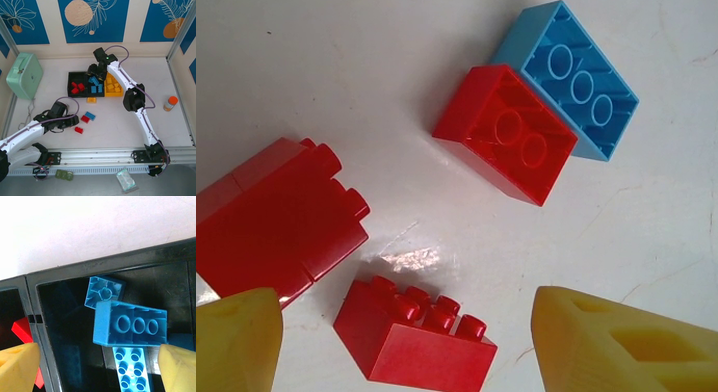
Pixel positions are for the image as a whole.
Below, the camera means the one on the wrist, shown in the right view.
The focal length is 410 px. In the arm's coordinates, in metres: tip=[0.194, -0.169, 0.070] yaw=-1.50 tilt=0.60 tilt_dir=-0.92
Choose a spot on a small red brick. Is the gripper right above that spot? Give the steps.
Small red brick: pixel (414, 339)
Going straight down, the gripper lands at: (325, 239)
Gap right in the image ≈ 0.017 m
Gap up in the image ≈ -0.026 m
Image right, in the arm's axes = (cos(yaw), sin(yaw)) = (cos(-1.50), sin(-1.50)) = (0.071, -0.997)
Image up, in the arm's axes = (-sin(yaw), cos(yaw)) = (0.997, 0.071)
Move = gap right · image right + gap up · image up = 0.017 · (0.071, -0.997) + (-0.026) · (0.997, 0.071) = (-0.025, -0.019) m
New position = tip + move = (0.194, -0.169) + (-0.025, -0.019) = (0.169, -0.188) m
Length of the move = √((-0.025)² + (-0.019)²) = 0.031 m
Lined up (within 0.02 m)? 0.031 ≥ 0.02, so no
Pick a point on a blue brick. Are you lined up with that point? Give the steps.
Blue brick: pixel (575, 79)
Going straight down, the gripper lands at: (325, 239)
Gap right in the image ≈ 0.098 m
Gap up in the image ≈ 0.055 m
Image right, in the arm's axes = (cos(yaw), sin(yaw)) = (cos(-1.50), sin(-1.50)) = (0.071, -0.997)
Image up, in the arm's axes = (-sin(yaw), cos(yaw)) = (0.997, 0.071)
Move = gap right · image right + gap up · image up = 0.098 · (0.071, -0.997) + 0.055 · (0.997, 0.071) = (0.062, -0.094) m
New position = tip + move = (0.194, -0.169) + (0.062, -0.094) = (0.256, -0.263) m
Length of the move = √(0.062² + (-0.094)²) = 0.113 m
Lined up (within 0.02 m)? 0.113 ≥ 0.02, so no
